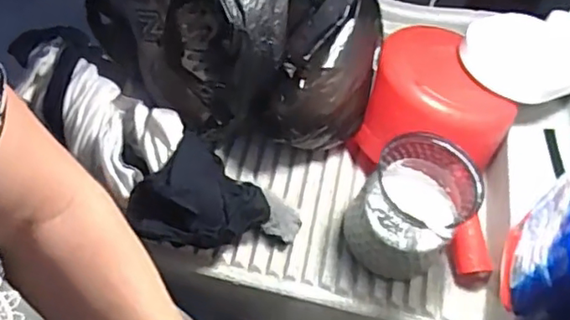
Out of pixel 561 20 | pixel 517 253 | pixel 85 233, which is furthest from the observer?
pixel 561 20

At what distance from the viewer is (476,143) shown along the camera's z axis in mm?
632

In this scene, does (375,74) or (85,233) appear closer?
(85,233)

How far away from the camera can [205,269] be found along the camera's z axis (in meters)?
0.595

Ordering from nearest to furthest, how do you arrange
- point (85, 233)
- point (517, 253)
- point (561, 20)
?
point (85, 233) → point (517, 253) → point (561, 20)

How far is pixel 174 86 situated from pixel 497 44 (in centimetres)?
36.9

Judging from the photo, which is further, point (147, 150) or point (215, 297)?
point (215, 297)

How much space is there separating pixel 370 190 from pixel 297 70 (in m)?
0.140

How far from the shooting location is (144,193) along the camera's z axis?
52.8 centimetres

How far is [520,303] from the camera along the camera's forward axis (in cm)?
52.6

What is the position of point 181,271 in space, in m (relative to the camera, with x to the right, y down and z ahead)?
(-0.106, 0.114, 0.602)

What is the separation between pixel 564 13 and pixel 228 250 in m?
0.459

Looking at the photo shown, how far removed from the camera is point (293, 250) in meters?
0.619

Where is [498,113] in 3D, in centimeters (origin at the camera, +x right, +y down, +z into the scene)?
(22.3, -4.9, 61.7)

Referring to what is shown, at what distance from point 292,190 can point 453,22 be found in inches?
11.65

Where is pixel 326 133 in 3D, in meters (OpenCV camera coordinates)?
(0.044, -0.028, 0.624)

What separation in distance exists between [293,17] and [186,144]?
6.39 inches

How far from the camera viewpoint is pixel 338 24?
1.930 ft

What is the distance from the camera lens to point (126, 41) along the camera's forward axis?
2.341 feet

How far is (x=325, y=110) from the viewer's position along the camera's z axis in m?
0.591

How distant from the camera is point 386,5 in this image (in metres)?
0.754

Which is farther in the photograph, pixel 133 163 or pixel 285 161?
pixel 285 161

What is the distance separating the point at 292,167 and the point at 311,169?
2.3 centimetres
